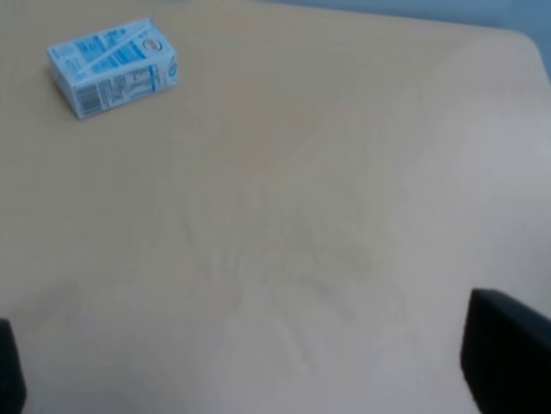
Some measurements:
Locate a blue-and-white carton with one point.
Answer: <113, 68>
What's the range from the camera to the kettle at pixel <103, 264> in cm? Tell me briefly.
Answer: I can't find the kettle in this picture.
